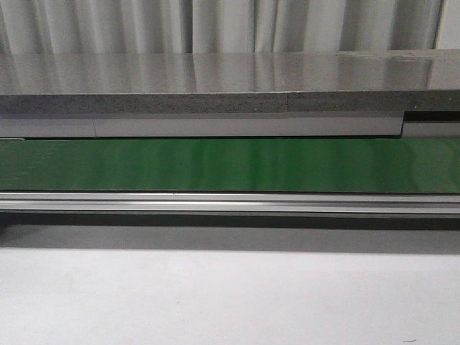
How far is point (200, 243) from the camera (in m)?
0.390
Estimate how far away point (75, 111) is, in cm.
68.3
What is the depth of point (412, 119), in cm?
67.6
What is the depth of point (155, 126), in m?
0.693
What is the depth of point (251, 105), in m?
0.651
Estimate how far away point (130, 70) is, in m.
1.337
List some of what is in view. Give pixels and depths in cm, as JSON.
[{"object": "green conveyor belt", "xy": [424, 164], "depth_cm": 39.8}, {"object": "grey stone countertop slab", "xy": [146, 82], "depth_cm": 129.0}, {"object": "grey cabinet front panel", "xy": [304, 124], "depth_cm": 67.9}, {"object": "aluminium conveyor frame rail", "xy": [285, 203], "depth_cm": 36.0}, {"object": "white curtain", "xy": [27, 26], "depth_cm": 126.1}]
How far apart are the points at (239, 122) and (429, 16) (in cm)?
89.3
